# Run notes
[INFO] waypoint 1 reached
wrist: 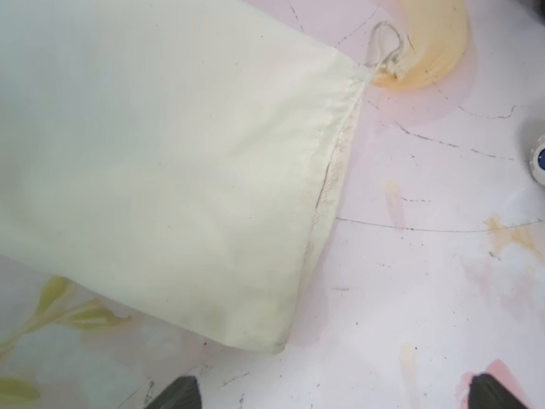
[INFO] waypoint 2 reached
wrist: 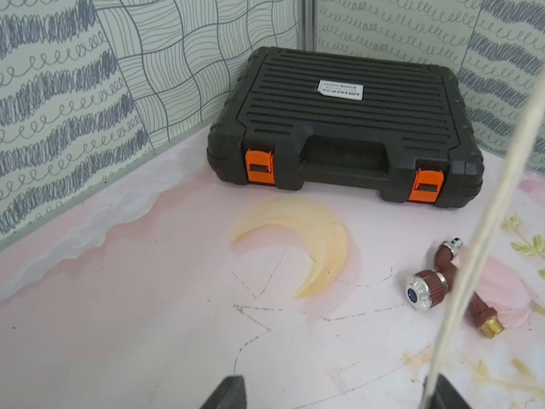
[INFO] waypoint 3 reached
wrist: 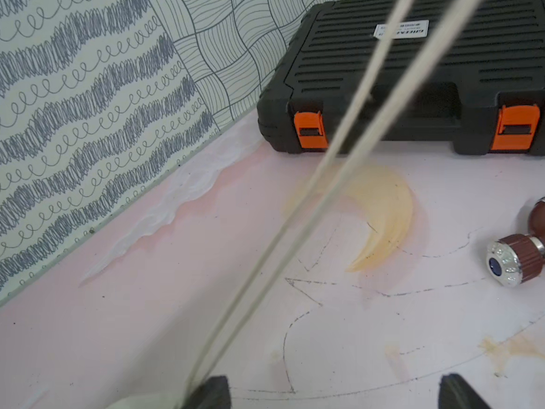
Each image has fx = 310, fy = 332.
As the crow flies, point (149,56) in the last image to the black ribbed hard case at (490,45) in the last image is 16.8 inches.
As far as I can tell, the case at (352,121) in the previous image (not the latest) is 17.2 inches from the camera.
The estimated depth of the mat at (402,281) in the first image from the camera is 7.5 inches.
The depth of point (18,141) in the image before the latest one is 17.3 inches.
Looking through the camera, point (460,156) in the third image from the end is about 8.5 inches away.
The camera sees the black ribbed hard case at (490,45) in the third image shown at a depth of 12.7 inches.
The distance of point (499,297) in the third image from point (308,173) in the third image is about 9.9 inches.
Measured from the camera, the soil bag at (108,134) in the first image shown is 8.5 inches away.
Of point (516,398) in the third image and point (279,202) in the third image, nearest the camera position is point (516,398) in the third image.
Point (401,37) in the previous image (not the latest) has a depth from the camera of 22.8 inches.
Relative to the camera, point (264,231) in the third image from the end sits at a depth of 7.9 inches.
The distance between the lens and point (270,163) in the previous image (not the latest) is 16.7 inches.
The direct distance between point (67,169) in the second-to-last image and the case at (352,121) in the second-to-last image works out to 15.5 inches.
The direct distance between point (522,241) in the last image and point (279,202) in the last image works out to 10.4 inches.
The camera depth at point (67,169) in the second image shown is 19.4 inches.
